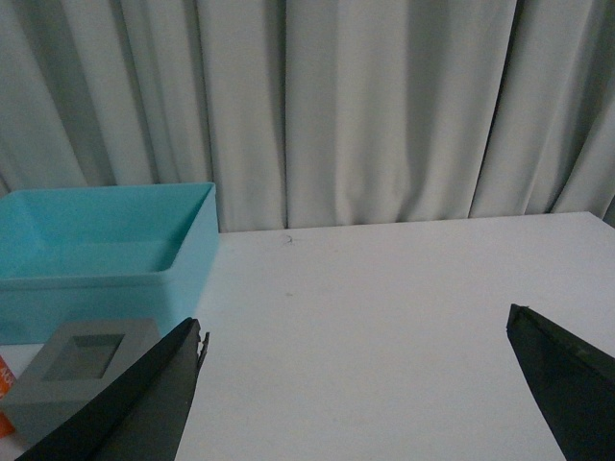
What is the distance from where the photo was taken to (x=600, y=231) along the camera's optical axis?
24.79 inches

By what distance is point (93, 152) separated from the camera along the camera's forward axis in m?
0.587

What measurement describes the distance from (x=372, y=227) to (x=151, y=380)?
24.04 inches

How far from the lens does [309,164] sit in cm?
59.4

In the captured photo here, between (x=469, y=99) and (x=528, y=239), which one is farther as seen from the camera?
(x=528, y=239)

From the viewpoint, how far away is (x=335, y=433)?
0.350m

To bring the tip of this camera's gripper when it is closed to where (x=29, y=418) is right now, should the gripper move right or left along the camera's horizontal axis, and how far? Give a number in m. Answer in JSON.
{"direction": "left", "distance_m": 0.231}

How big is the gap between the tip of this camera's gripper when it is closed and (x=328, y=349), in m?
0.354

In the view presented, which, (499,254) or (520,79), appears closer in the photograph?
(520,79)

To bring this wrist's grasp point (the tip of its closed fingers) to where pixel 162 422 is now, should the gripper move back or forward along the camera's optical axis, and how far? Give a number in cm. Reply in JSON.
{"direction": "back", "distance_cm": 2.1}

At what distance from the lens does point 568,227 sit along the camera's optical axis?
0.647 m

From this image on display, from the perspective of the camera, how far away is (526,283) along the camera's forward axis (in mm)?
524

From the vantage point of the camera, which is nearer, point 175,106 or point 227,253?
point 175,106

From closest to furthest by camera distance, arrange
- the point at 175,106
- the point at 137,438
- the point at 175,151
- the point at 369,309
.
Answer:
the point at 137,438 → the point at 369,309 → the point at 175,106 → the point at 175,151

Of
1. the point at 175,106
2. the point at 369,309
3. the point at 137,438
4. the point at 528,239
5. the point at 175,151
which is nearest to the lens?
the point at 137,438

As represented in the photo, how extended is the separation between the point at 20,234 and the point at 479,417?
0.671 m

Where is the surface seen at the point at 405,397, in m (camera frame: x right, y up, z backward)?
(0.098, -0.162, -0.380)

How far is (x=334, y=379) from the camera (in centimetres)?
40.0

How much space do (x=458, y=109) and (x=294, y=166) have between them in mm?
257

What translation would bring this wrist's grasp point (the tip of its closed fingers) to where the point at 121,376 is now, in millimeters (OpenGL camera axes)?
(-45, -6, 24)

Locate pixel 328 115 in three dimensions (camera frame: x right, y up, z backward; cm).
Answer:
(2.9, 17.0, -54.4)

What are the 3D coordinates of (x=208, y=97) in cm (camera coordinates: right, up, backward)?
(-13.8, 19.0, -52.6)

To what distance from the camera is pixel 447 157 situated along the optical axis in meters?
0.606

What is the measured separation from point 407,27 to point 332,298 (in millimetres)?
374

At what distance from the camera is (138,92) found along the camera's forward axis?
540 mm

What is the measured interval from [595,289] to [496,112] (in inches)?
11.17

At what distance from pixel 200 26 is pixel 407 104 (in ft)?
1.007
